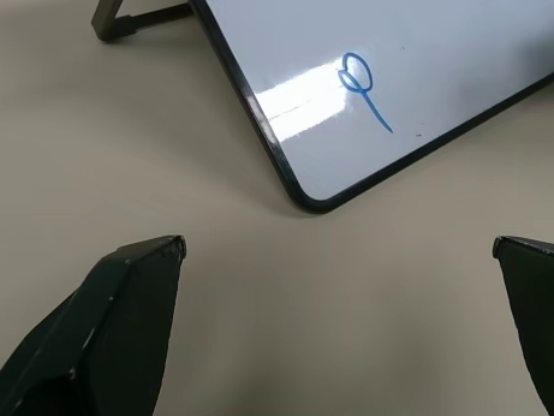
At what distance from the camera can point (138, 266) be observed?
0.255ft

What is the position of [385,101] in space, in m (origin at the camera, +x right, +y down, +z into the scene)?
(0.046, -0.045, 0.199)

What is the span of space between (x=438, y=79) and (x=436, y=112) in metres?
0.015

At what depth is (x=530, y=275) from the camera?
0.086 meters

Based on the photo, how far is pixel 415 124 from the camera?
203 mm

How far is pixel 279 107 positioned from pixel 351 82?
0.035m

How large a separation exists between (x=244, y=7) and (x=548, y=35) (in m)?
0.170

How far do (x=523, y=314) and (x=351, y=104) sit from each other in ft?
0.402

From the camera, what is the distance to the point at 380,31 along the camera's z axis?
0.202m

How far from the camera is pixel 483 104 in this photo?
0.220 metres

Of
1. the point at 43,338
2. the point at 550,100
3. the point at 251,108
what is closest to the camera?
the point at 43,338

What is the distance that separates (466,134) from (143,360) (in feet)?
0.641

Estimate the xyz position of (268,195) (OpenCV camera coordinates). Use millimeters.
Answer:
(-3, -5, 190)

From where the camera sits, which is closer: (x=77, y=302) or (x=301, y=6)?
(x=77, y=302)

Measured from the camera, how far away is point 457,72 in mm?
215

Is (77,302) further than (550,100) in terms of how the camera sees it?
No

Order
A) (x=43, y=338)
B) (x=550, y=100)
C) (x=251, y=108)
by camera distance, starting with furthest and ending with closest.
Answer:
(x=550, y=100) > (x=251, y=108) > (x=43, y=338)

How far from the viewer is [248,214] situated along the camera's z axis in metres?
0.183

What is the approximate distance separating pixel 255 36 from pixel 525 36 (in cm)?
14.9

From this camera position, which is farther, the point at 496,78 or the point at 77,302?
the point at 496,78

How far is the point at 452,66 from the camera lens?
8.46 inches

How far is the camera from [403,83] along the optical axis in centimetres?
20.3

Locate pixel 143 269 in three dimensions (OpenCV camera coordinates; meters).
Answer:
(-0.022, 0.010, 0.079)
